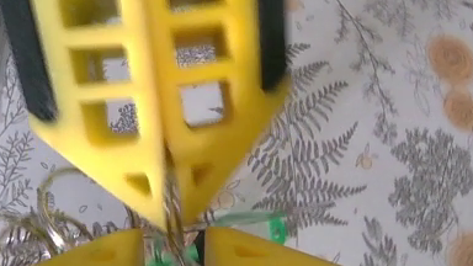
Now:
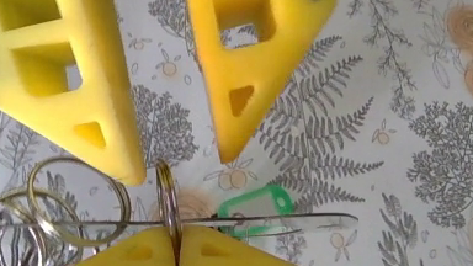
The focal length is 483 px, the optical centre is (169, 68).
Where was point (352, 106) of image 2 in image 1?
[338, 130]
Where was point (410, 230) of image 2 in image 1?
[390, 254]
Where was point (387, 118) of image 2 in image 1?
[370, 143]
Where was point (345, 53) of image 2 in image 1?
[332, 78]
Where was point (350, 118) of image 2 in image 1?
[335, 143]
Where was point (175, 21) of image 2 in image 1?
hidden
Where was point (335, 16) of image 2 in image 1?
[323, 42]
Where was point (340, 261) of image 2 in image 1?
out of view
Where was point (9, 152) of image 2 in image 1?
out of view
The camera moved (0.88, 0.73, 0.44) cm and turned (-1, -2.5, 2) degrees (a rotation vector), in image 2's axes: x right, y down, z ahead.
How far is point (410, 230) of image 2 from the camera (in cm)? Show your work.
Match in image 1: (390, 254)
Lens distortion: small
Corrected for the turn = (390, 254) rotated by (1, 2.5, -2) degrees = (421, 240)
Disparity in x = 421 - 410 = 11 px
Pixels from centre = 421 - 169 = 252 px
Depth = (focal length * move right - pixels from centre * move ahead) / disparity = (483 * 0.88 - 252 * 0.44) / 11 = (425.04 - 110.88) / 11 = 314.16 / 11 = 28.6 cm
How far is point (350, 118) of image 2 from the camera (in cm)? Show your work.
Match in image 1: (335, 143)
Lens distortion: small
Corrected for the turn = (335, 143) rotated by (1, 2.5, -2) degrees = (361, 129)
Disparity in x = 361 - 350 = 11 px
Pixels from centre = 361 - 169 = 192 px
Depth = (focal length * move right - pixels from centre * move ahead) / disparity = (483 * 0.88 - 192 * 0.44) / 11 = (425.04 - 84.48) / 11 = 340.56 / 11 = 31.0 cm
